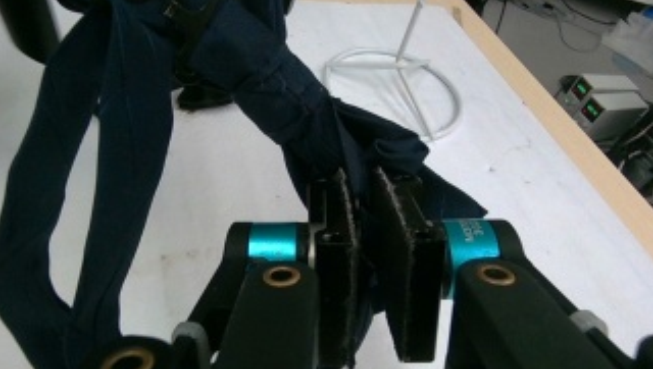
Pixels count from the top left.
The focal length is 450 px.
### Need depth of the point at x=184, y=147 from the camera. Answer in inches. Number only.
13.1

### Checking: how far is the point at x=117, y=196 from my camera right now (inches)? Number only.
3.2

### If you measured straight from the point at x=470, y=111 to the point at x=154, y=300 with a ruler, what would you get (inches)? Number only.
13.1

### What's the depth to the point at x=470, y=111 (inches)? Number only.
17.2

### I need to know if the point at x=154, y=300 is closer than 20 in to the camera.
yes

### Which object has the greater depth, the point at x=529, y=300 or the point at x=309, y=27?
point at x=309, y=27

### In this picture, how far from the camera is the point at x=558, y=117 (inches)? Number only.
19.7

